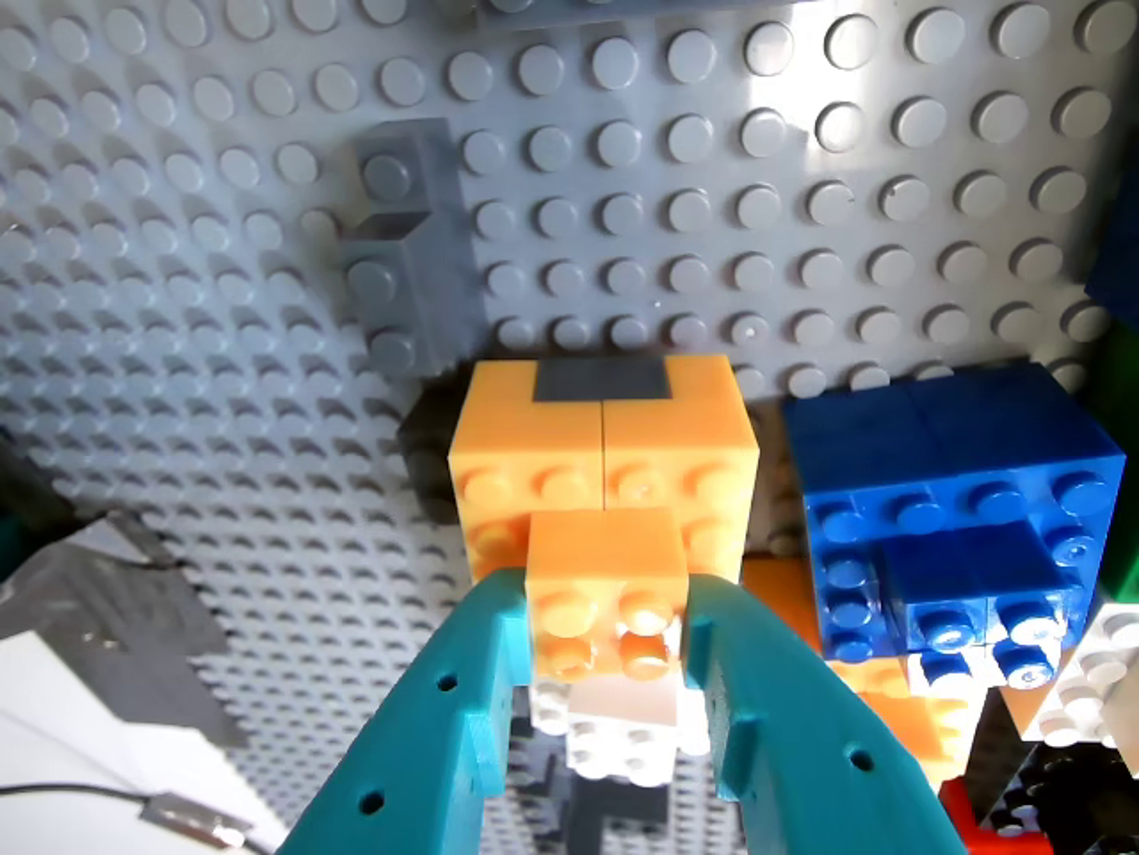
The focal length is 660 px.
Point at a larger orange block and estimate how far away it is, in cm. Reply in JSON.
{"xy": [524, 455], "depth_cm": 7.2}
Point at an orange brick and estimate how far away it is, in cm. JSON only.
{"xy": [607, 574], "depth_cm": 6.9}
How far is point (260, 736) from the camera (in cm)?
18.8
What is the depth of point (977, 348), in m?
0.085
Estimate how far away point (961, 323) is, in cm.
8.2
